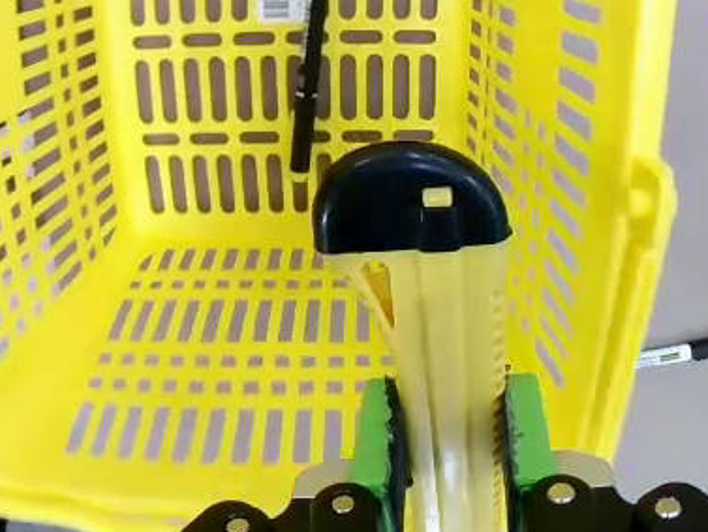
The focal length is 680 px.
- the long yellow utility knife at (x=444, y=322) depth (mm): 128
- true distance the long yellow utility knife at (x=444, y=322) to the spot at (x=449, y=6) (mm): 248
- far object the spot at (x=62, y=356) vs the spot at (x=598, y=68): spot at (x=62, y=356)
